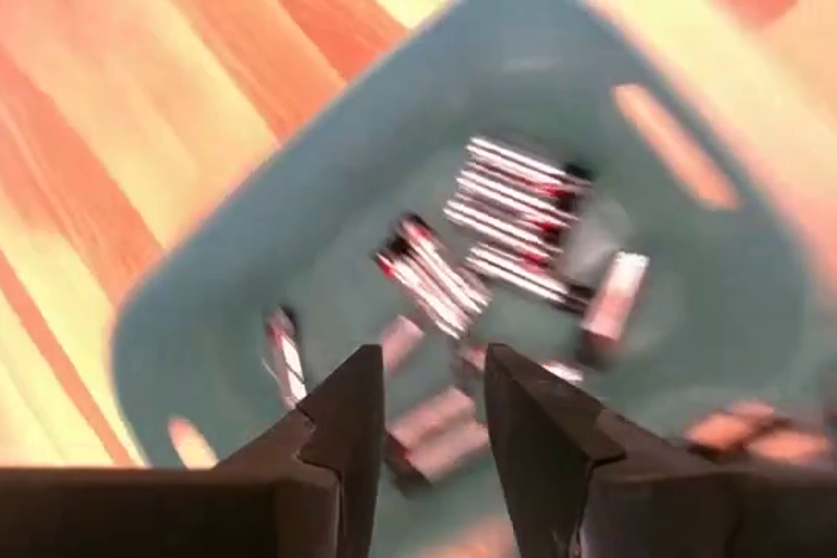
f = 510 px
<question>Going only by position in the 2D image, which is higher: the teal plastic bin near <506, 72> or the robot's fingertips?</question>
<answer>The teal plastic bin near <506, 72> is higher in the 2D image.</answer>
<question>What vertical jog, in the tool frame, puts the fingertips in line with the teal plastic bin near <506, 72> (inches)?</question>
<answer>A correction of 2.5 inches up.</answer>
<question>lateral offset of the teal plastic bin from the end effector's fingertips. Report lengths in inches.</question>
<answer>Just about 1.4 inches to the right.</answer>
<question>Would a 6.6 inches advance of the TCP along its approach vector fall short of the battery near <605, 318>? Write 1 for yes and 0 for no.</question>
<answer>0</answer>
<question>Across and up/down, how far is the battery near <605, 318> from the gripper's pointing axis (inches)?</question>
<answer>It's 3.1 inches to the right and 1.1 inches down in the gripper's frame.</answer>
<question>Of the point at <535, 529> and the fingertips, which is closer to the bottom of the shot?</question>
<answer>The point at <535, 529> is closer to the bottom edge than the fingertips.</answer>
